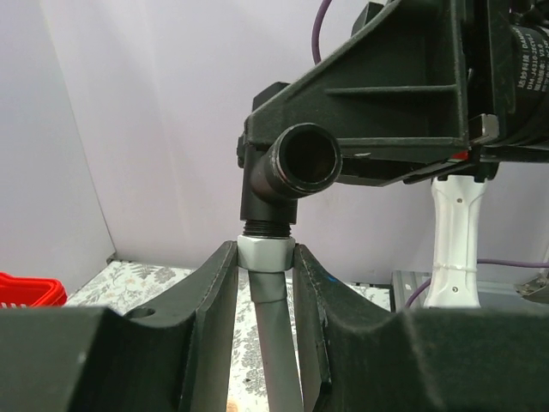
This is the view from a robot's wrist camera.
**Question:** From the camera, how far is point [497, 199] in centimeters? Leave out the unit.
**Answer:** 64.3

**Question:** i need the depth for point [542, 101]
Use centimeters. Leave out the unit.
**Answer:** 14.9

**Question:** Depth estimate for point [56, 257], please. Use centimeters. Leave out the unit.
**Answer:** 76.7

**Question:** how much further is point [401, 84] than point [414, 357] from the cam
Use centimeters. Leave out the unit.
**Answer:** 10.1

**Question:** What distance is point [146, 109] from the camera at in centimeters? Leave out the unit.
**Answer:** 73.2

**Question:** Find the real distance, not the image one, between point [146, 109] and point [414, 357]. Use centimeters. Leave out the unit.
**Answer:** 78.9

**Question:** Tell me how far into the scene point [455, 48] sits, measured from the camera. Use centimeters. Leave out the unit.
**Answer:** 12.4

